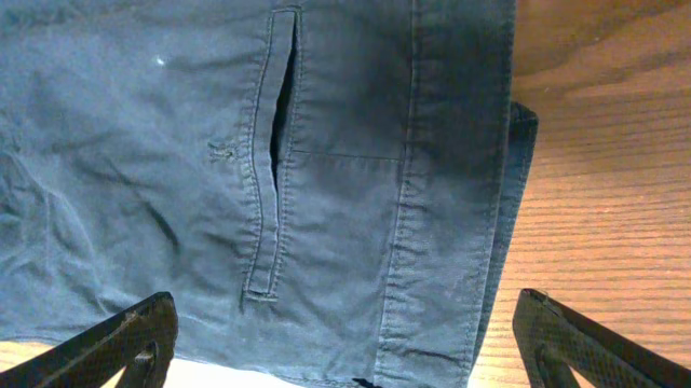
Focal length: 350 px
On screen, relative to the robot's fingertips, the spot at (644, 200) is higher.
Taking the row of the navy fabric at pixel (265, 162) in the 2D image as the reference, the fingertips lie below it.
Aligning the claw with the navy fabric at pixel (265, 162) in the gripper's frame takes 0.045 m left and 0.004 m up.
